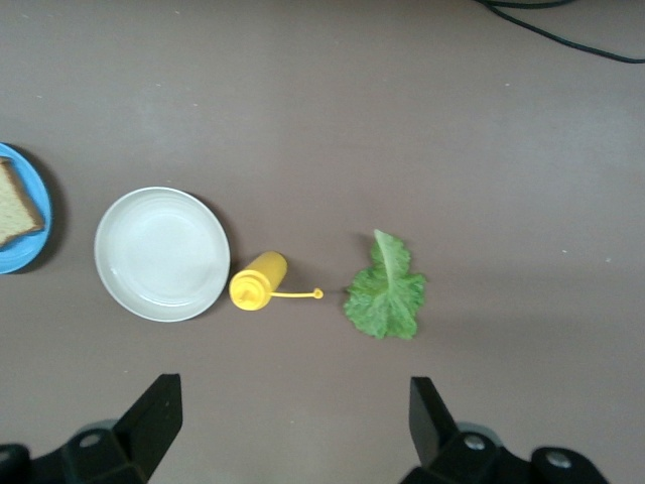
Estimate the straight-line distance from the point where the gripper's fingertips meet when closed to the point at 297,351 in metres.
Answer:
0.45

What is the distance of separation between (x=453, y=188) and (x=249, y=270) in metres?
0.31

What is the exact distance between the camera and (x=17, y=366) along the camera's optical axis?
624mm

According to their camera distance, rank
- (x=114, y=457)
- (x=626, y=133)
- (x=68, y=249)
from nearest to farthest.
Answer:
1. (x=114, y=457)
2. (x=626, y=133)
3. (x=68, y=249)

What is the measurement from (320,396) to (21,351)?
1.590ft

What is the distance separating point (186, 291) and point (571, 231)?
0.57m

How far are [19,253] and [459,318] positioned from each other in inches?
26.12

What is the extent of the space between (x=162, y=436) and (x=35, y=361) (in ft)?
2.13

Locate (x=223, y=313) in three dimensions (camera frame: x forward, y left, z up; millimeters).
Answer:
(597, 156, -106)

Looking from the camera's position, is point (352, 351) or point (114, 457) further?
point (352, 351)

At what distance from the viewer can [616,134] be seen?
0.54 metres

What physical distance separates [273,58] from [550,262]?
49.1cm

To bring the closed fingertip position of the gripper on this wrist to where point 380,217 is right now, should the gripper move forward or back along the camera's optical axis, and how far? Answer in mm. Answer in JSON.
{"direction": "forward", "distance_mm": 401}

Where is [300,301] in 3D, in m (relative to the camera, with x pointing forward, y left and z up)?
(0.589, 0.037, -0.088)

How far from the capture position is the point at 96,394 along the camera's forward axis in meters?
0.63

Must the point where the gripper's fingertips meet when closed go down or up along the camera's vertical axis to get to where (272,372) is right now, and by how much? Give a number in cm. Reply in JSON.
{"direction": "down", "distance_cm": 14.1}

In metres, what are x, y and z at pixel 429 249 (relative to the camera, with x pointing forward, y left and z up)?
(0.570, -0.153, -0.008)

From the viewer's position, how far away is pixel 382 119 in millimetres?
543

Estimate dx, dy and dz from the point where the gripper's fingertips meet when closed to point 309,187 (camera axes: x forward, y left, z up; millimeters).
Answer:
(398, 11, 141)

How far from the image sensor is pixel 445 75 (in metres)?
0.53

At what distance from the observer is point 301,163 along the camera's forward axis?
21.92 inches

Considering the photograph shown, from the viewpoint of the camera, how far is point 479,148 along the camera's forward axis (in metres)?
0.55

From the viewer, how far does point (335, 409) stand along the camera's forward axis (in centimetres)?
61.5

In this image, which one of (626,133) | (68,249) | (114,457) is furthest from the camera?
(68,249)

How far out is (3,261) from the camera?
578 millimetres

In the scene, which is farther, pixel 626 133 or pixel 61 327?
pixel 61 327
